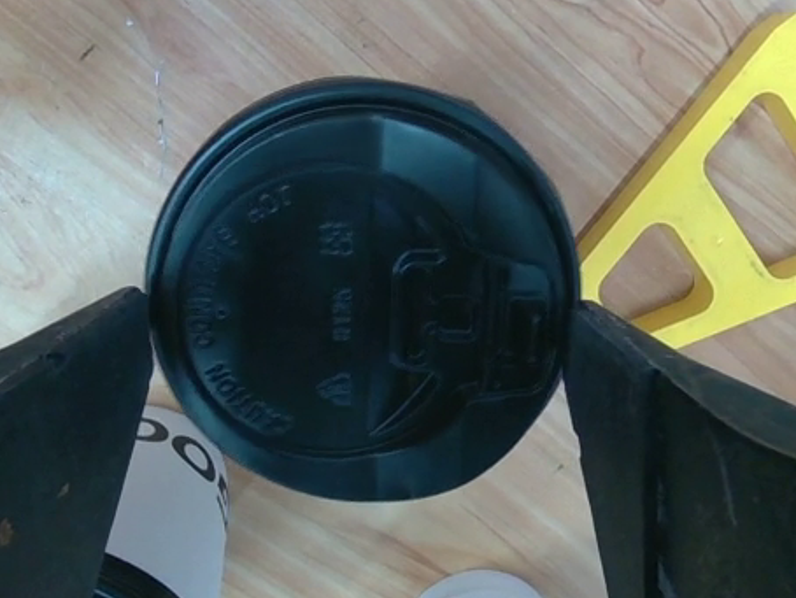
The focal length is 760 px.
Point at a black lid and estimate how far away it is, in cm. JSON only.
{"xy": [363, 267], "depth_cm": 14.0}
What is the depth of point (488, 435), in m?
0.147
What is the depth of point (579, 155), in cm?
26.1
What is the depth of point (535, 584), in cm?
29.3
